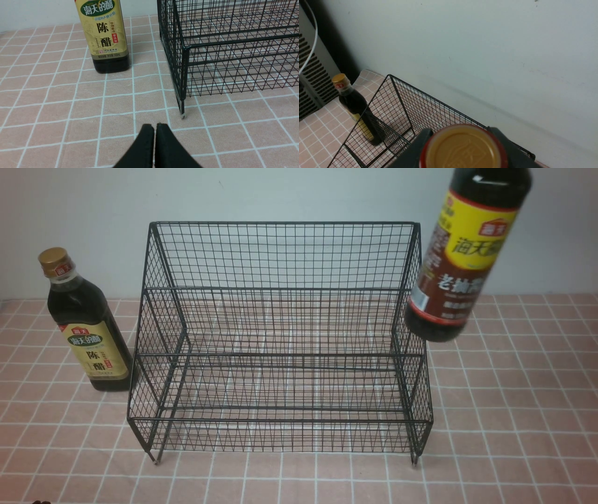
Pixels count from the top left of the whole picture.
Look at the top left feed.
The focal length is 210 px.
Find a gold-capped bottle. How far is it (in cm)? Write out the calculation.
Pixel: (104, 35)
Edges: (85, 37), (125, 30)
Span in the image = √((125 - 85)² + (37 - 30)²) = 41 px
Physical span ≈ 6.0 cm
Distance from the camera = focal length · physical span / span in the image = 210 · 6.0 / 41 = 30.7 cm
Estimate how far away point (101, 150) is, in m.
0.256
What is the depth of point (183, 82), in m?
0.245
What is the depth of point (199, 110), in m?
0.296
